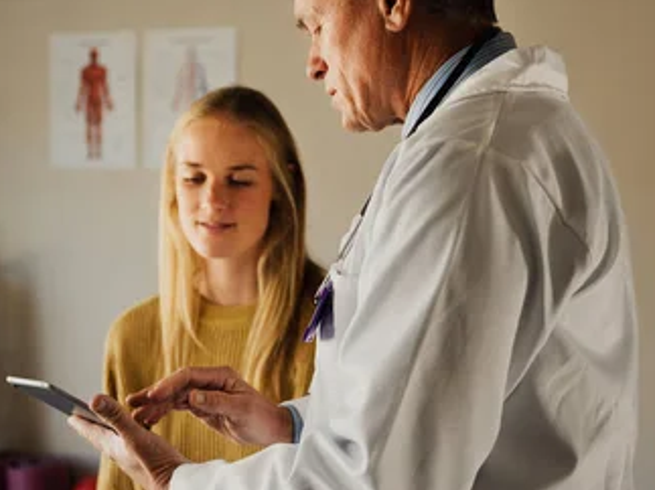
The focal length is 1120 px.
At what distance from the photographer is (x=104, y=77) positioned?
323 centimetres

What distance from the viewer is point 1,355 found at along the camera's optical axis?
335 cm

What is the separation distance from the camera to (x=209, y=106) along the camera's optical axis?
173 cm

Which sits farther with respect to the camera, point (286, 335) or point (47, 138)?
point (47, 138)

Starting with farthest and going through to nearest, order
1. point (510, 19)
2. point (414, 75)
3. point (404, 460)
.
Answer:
point (510, 19)
point (414, 75)
point (404, 460)

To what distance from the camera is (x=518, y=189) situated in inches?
34.8

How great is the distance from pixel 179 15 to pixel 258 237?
1.60 meters

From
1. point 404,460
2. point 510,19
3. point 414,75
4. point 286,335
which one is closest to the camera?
point 404,460

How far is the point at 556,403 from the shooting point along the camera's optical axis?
95 centimetres

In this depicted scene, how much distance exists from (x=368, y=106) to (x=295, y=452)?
33 centimetres

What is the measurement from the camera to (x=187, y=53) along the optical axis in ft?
10.3

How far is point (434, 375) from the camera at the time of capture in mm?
863

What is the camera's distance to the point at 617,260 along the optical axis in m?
0.98

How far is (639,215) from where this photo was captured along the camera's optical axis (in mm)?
2878

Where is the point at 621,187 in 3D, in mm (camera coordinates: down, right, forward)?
(-144, 736, 2906)

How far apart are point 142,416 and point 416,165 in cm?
56

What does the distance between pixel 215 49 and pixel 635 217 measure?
1201mm

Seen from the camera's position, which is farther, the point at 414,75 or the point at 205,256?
the point at 205,256

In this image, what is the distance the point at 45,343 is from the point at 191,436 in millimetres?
1726

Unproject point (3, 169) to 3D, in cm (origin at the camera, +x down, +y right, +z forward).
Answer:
(-23, -98, 334)

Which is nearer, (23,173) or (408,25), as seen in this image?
(408,25)

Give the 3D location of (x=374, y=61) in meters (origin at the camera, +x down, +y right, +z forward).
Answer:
(-0.17, 0.04, 1.03)

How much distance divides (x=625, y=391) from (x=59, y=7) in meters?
2.63
